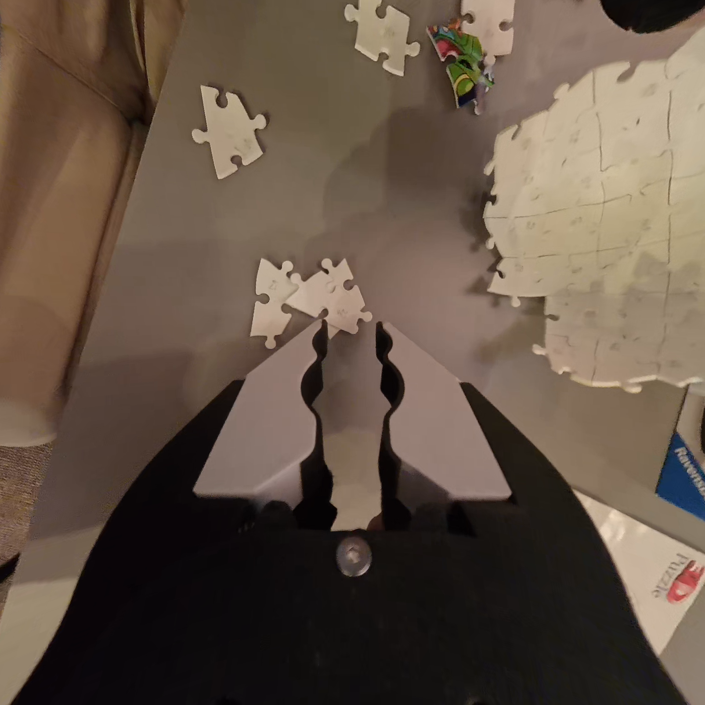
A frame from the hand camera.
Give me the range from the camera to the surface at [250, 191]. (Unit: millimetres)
151 millimetres or so.
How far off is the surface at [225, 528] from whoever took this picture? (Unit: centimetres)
5.7 centimetres, roughly.
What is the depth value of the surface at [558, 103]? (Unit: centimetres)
Its depth is about 12.9 centimetres.
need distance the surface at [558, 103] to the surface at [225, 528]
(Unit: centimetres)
I get 19.6 centimetres.
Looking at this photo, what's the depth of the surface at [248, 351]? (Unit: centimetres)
Looks like 16.1 centimetres.
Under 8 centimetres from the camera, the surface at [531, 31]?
No.
